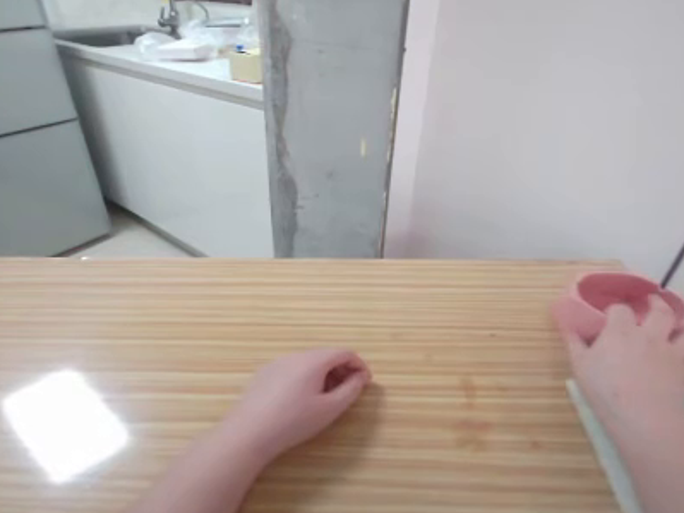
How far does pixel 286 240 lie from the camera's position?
3.403ft

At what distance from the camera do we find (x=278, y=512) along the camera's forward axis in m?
0.378

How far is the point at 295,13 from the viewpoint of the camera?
0.672m

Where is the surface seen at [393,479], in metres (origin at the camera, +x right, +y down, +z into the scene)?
(0.034, 0.200, 0.405)

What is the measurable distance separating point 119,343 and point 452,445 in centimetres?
31.0

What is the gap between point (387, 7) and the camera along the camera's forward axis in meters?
0.573

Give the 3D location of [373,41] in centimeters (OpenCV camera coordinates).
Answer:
(4.0, -35.2, 61.4)

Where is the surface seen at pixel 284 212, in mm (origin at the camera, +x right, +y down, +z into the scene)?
(-108, -111, 981)

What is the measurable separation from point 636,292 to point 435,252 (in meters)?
0.364

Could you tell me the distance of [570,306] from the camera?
501mm

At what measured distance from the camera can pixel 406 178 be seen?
2.653ft

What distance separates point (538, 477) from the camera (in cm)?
41.1

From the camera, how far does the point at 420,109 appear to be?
2.328 feet

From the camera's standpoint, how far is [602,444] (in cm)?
41.1

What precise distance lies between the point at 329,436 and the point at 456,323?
190 millimetres
